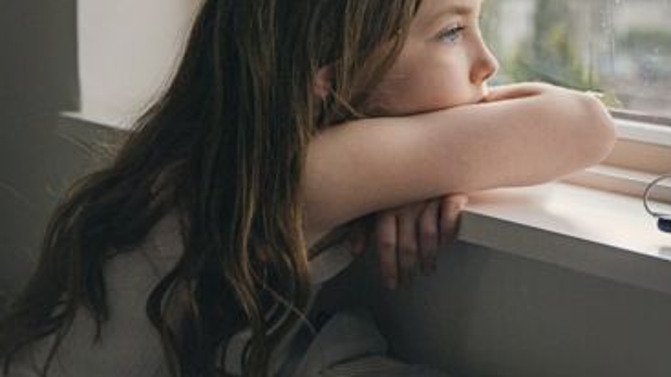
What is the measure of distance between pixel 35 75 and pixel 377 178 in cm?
88

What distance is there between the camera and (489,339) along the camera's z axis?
1226 millimetres

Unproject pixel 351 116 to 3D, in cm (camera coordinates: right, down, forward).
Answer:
(1, -6, 126)

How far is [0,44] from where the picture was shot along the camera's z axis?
80.7 inches

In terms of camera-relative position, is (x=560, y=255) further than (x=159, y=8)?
No

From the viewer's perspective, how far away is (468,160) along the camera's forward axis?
1.20m

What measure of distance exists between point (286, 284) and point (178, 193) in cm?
13

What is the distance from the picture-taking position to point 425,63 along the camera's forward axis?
4.10 feet

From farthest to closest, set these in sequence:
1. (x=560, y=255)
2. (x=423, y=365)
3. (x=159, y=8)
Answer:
(x=159, y=8), (x=423, y=365), (x=560, y=255)

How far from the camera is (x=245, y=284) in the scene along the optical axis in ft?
3.87

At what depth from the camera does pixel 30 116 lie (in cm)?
198

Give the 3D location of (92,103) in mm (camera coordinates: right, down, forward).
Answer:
(-292, -102, 1863)

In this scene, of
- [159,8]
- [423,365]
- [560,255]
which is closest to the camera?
[560,255]

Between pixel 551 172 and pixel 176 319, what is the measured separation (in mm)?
318

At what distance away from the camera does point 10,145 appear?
206cm

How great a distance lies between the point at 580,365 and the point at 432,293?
0.60 ft

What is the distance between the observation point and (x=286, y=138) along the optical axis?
120 cm

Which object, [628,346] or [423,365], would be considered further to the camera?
[423,365]

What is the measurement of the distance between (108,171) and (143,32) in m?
0.59

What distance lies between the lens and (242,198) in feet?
3.89

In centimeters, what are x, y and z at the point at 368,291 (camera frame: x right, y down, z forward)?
(3, 9, 137)

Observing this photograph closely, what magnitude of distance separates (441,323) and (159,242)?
0.79ft
